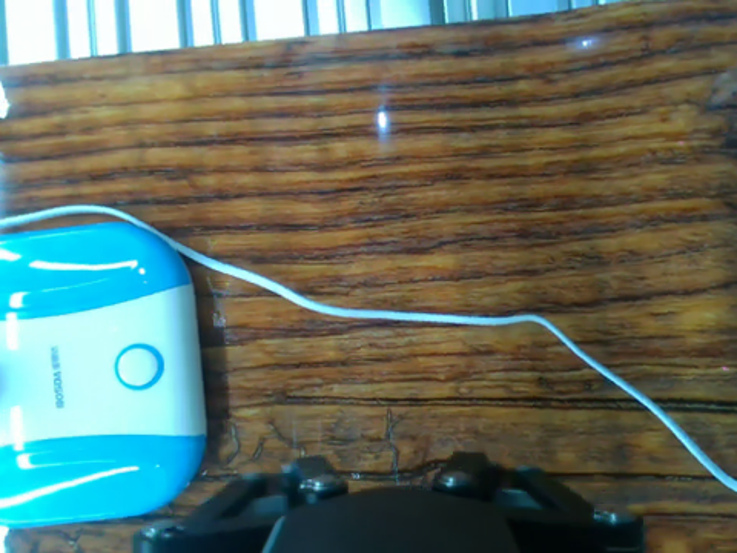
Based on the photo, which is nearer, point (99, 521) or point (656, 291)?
point (656, 291)

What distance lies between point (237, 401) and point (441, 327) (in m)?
0.132

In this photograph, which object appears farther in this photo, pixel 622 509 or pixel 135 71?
pixel 135 71

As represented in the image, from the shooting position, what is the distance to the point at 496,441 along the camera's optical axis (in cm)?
41.1

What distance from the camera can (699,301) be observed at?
0.401m

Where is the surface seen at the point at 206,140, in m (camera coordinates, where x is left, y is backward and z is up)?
(0.100, -0.434, 0.084)

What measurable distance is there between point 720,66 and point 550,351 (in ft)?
0.646

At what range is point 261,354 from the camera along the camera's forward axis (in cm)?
42.5

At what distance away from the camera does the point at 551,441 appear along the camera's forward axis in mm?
408

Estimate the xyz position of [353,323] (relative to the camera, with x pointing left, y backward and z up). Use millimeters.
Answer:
(9, -421, -28)

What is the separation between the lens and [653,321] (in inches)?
15.89

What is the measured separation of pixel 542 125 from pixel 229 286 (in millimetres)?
214

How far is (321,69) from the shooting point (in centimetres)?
42.9

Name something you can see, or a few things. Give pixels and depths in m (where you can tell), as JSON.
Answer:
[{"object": "cord", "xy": [513, 320]}, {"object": "button", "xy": [138, 366], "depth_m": 0.400}]

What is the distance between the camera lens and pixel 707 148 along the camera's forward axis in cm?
40.3

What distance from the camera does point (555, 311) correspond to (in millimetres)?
410

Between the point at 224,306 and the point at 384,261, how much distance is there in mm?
101

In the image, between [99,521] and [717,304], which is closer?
[717,304]
